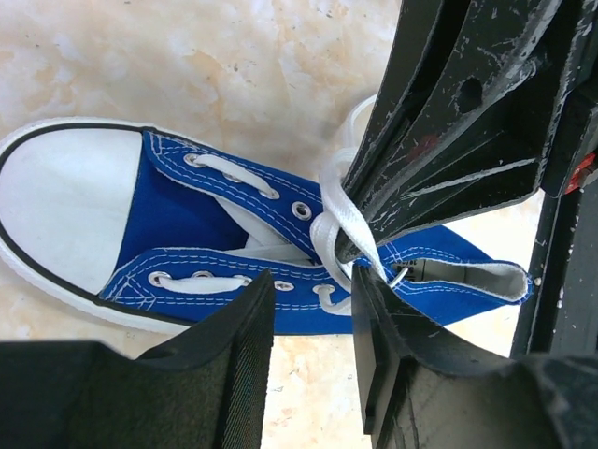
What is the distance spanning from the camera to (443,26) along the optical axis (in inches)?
4.29

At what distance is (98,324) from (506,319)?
0.28 metres

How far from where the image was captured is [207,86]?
0.727 ft

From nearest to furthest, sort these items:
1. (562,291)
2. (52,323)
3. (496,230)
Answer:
1. (52,323)
2. (496,230)
3. (562,291)

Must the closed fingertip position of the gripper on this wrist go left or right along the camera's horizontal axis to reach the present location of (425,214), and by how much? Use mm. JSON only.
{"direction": "right", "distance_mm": 43}

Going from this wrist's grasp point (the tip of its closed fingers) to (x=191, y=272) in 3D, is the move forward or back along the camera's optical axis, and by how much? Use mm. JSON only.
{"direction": "forward", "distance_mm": 23}

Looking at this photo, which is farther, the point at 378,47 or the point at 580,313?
the point at 580,313

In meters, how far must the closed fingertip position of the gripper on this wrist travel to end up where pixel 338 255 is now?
0.01

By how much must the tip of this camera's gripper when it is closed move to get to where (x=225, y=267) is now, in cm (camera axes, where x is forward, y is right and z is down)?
(2.1, -3.7, -0.1)

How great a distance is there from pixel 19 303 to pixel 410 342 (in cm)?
18.3

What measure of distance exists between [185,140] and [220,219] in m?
0.04

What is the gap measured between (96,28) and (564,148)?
213 millimetres

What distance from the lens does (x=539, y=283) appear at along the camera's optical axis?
0.33 m

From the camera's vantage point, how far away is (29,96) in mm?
191

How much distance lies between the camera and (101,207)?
0.16 metres

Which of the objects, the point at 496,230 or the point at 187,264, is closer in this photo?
the point at 187,264

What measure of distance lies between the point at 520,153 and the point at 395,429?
0.343 ft

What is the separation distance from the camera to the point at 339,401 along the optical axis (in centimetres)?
24.5

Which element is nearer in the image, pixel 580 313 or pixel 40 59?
pixel 40 59

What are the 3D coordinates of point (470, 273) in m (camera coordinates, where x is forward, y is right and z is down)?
(0.208, 0.090, 0.026)

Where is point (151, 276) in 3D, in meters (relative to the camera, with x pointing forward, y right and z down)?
(0.169, -0.061, 0.021)

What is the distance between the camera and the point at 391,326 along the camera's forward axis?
0.296 feet

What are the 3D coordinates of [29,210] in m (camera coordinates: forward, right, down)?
(0.154, -0.101, -0.005)

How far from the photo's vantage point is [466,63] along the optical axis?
0.10 m

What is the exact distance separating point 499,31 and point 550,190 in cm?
7.4

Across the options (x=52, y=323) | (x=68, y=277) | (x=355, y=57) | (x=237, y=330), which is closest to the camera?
(x=237, y=330)

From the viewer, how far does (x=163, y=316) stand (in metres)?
0.18
